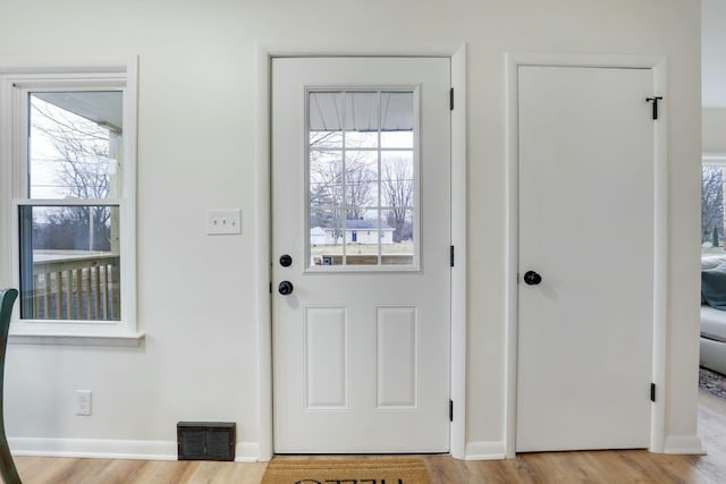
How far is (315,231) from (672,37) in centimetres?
200

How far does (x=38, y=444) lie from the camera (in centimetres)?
171

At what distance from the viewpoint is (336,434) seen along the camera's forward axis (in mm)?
1706

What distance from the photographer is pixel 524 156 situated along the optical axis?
5.52 feet

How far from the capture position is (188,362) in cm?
170

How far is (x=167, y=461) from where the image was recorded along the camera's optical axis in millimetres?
1677

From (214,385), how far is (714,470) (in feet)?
7.84

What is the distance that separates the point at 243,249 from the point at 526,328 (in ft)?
4.75

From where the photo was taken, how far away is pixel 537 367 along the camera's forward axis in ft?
5.60

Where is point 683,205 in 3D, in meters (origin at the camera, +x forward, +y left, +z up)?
(1.70, -1.58, 0.18)

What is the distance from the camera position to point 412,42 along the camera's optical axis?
65.3 inches

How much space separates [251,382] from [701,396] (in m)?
2.86

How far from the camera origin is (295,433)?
1.71 metres

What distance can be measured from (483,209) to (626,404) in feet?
3.98

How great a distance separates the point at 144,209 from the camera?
1.69 metres

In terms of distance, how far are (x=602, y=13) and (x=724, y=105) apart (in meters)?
2.92

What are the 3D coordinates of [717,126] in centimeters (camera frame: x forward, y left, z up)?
(343, -353, 115)

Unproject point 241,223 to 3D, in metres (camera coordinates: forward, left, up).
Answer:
(1.69, 0.60, 0.09)
